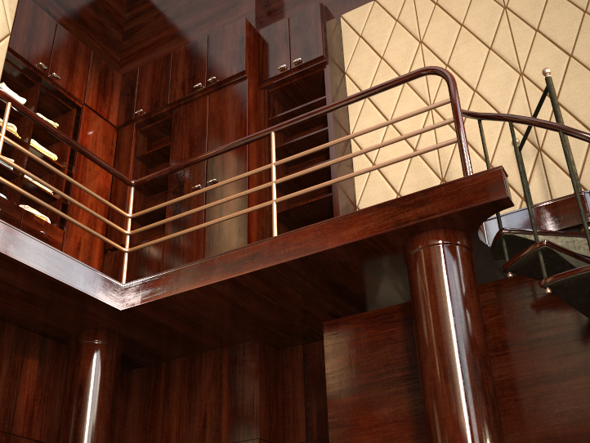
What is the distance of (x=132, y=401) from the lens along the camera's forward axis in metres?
4.78

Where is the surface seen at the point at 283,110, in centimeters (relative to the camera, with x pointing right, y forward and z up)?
(-9, 556, 85)

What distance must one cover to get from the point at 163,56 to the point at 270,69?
103 cm

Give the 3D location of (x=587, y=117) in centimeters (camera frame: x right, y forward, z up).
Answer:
(170, 426, 61)

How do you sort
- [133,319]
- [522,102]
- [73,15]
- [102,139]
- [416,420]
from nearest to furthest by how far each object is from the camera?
[416,420] < [133,319] < [522,102] < [102,139] < [73,15]

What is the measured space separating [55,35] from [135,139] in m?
0.97

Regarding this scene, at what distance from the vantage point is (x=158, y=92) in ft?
18.7

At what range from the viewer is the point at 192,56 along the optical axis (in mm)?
5675

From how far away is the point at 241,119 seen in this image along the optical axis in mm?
5135

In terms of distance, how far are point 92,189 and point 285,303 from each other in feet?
6.80

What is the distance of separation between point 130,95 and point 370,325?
3161mm

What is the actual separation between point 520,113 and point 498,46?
57 cm

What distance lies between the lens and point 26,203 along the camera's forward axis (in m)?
5.16

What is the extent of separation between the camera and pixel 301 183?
199 inches

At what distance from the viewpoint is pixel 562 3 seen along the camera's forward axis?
4694 mm

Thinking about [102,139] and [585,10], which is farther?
[102,139]

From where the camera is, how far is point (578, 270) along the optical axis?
114 inches

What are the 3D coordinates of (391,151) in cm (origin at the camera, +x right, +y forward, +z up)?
(65, 488, 47)

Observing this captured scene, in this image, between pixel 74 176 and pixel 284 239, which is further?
pixel 74 176

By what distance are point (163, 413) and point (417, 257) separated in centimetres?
216

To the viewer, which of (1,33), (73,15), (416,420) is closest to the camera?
(416,420)

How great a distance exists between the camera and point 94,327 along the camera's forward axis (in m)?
4.25

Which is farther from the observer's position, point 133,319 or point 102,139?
point 102,139
